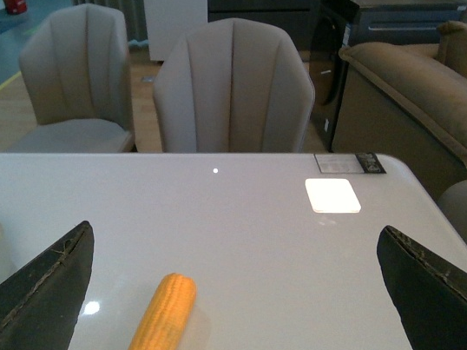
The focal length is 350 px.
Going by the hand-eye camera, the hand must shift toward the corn down.
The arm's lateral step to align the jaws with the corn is 0.056 m left.
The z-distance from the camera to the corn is 0.379 m.
